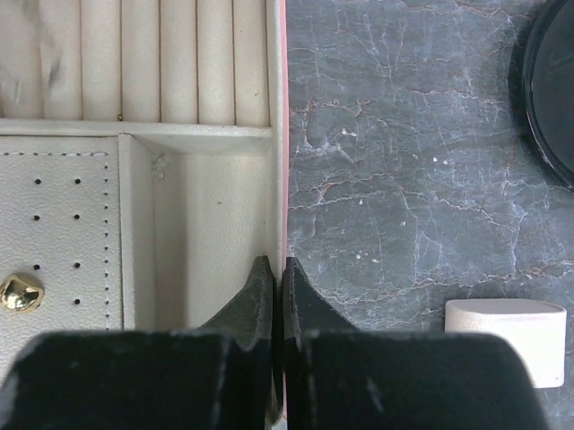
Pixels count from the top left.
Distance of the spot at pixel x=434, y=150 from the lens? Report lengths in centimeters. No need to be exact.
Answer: 22cm
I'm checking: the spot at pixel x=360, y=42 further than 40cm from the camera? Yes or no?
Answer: no
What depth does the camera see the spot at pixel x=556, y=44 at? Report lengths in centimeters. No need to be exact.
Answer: 22cm
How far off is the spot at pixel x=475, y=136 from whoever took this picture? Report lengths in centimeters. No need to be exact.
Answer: 22cm
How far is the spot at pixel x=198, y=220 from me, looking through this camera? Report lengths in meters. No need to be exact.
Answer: 0.15m
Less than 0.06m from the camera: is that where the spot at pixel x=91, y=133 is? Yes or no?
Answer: no
